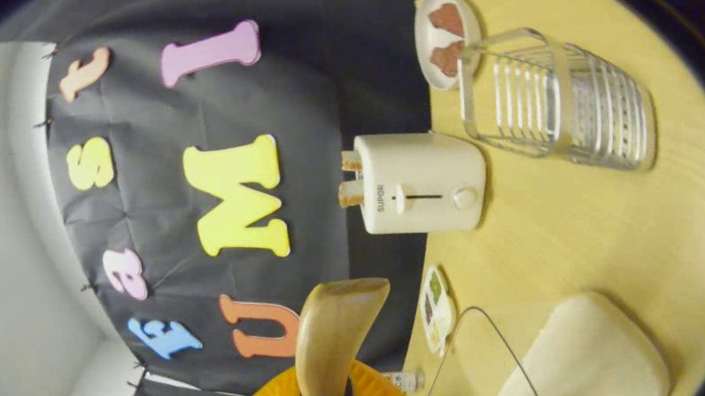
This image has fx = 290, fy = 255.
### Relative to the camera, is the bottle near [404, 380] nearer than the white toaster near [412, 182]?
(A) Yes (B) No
(B)

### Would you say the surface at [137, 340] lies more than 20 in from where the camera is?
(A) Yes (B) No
(A)

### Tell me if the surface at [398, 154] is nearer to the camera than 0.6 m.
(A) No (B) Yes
(B)

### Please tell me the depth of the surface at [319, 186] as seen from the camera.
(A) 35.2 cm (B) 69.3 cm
(B)

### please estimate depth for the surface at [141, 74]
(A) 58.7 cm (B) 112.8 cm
(A)

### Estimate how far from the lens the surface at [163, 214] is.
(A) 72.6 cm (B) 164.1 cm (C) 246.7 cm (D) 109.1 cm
(A)

